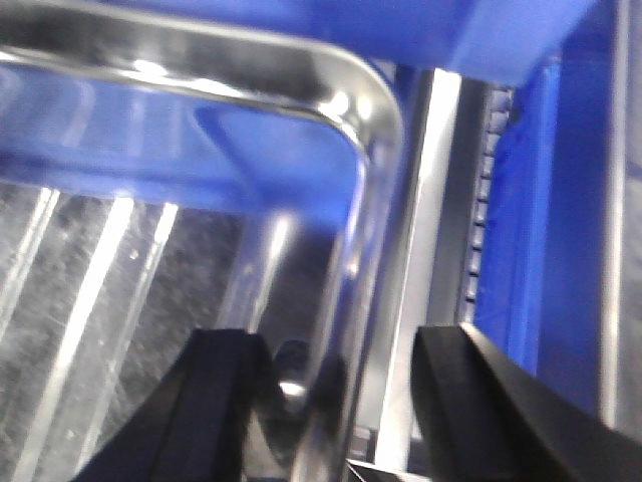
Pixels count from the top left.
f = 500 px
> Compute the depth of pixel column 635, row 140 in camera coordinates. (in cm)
16.3cm.
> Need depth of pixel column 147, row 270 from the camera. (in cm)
23.0cm.
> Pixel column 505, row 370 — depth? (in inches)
3.6in.
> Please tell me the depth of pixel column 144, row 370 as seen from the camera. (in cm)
21.7cm.
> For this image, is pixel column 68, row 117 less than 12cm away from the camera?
No.
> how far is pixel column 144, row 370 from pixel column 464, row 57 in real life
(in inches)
7.1in.
